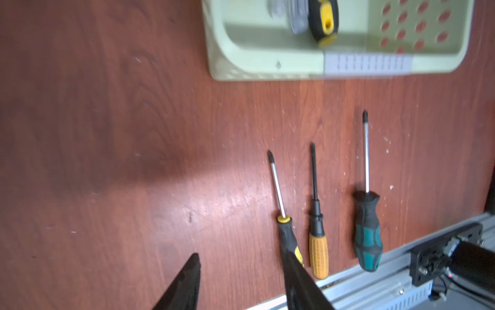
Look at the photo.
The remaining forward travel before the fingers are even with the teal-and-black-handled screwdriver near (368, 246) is 9cm.
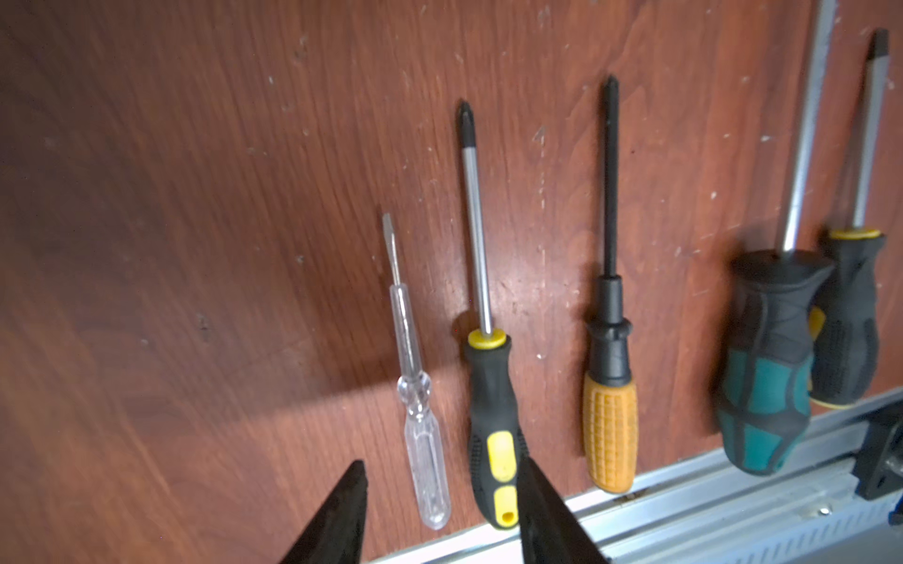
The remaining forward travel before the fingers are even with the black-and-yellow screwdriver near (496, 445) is 2cm.
